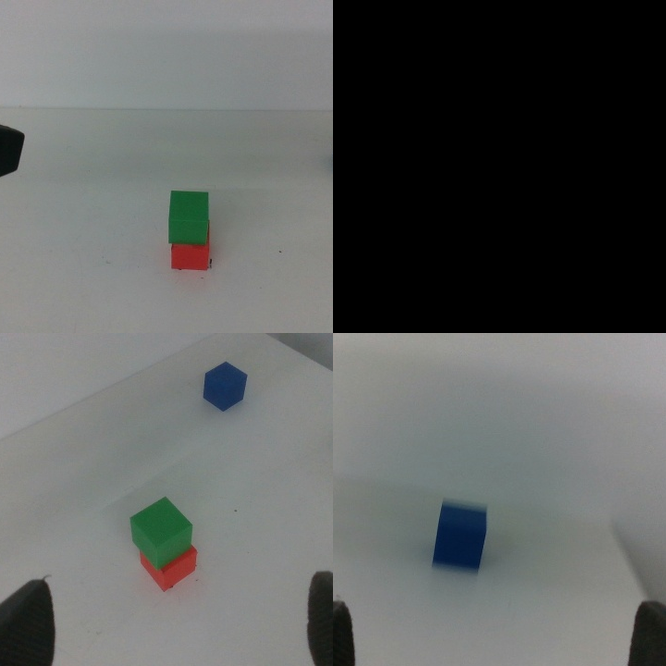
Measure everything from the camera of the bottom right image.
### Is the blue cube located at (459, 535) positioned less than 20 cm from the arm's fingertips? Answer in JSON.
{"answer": false}

